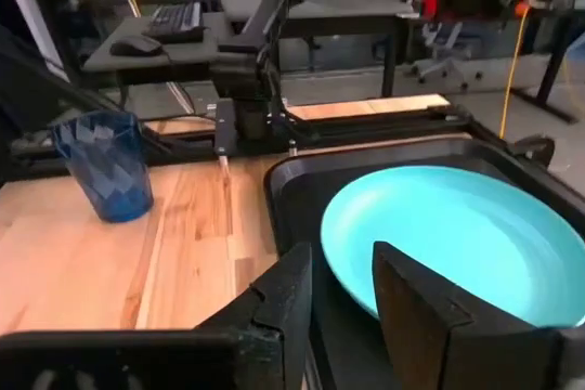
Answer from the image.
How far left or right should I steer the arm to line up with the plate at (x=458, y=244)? Right by 14.7 cm.
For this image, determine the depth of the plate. 38.1 cm.
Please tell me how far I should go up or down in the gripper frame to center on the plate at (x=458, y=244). Down by 12.7 cm.
